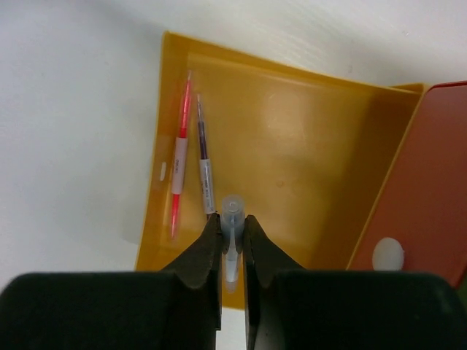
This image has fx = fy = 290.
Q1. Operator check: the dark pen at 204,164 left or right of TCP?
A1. Left

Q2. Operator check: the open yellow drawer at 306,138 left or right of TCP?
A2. Right

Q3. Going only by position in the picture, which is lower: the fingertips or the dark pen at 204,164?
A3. The fingertips

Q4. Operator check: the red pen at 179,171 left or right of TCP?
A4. Left

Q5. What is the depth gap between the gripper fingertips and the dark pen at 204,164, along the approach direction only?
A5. Roughly 8.5 cm

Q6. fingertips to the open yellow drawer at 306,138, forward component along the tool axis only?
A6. Roughly 10.1 cm

